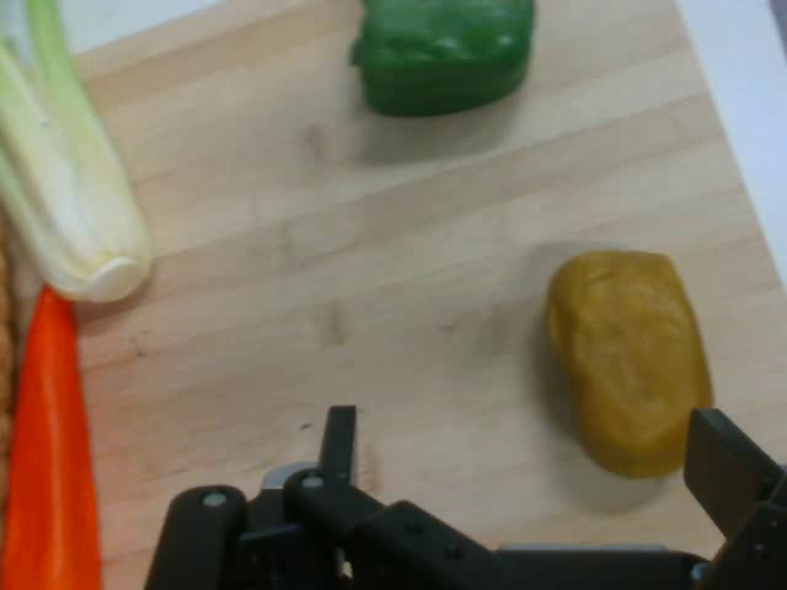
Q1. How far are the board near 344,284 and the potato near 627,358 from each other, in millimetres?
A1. 143 mm

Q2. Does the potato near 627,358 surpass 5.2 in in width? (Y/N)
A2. N

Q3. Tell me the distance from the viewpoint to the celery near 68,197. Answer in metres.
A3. 0.378 m

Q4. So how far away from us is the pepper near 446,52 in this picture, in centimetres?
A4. 32.9 cm

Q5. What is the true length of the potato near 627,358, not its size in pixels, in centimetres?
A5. 9.5 cm

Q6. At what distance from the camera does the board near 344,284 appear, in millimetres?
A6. 373 mm

